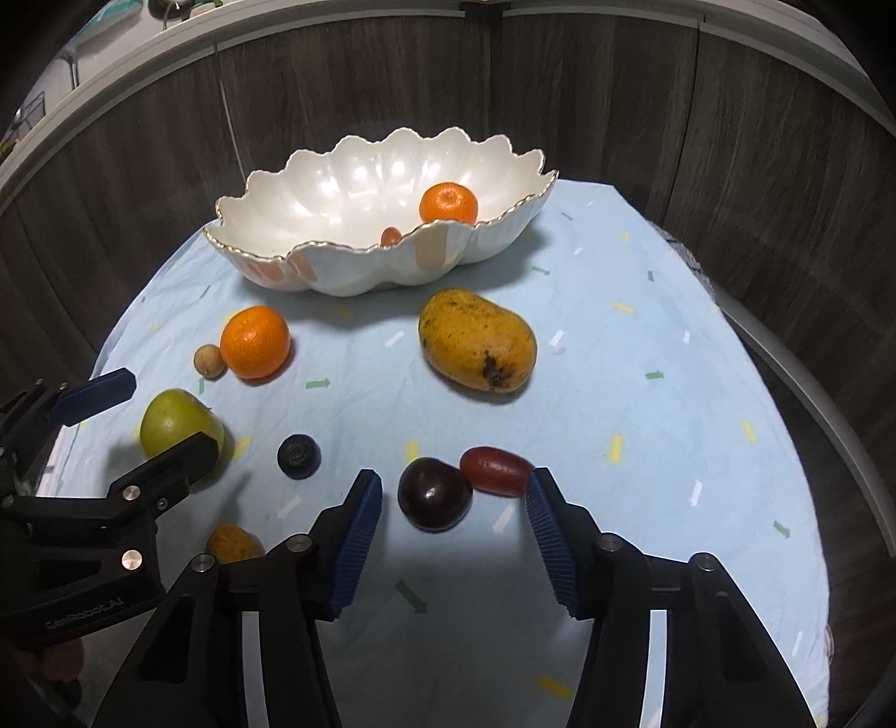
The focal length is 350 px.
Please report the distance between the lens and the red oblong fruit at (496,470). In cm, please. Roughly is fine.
13
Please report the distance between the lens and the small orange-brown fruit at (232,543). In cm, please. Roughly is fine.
11
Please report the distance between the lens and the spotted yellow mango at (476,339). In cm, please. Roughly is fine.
15
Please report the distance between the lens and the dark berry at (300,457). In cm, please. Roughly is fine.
14
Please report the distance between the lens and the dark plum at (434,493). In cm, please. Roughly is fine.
12
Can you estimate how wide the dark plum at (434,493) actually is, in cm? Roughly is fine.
3
